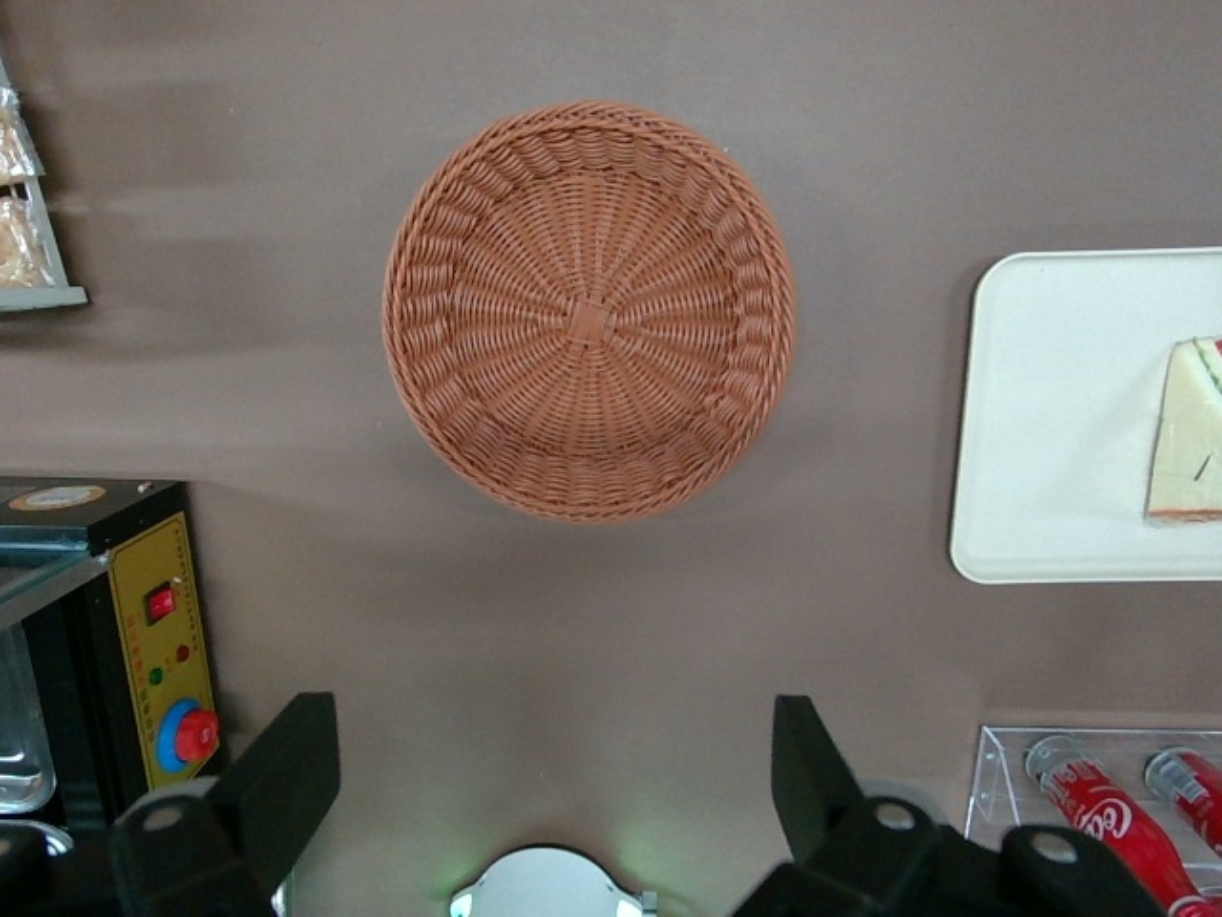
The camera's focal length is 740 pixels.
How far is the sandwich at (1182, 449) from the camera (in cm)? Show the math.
Real span ≈ 14.8 cm
Edges: (1182, 341), (1182, 522)
Span in the image = 522 − 341 = 181 px
Depth = focal length × real span / span in the image = 740 × 14.8 / 181 = 60.5 cm
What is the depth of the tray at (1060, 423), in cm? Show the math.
Real span ≈ 26.6 cm
Edges: (1086, 253), (1086, 579)
Span in the image = 579 − 253 = 326 px
Depth = focal length × real span / span in the image = 740 × 26.6 / 326 = 60.4 cm
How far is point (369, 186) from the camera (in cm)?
55.5
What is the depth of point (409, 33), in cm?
52.6
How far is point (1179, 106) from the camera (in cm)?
52.1
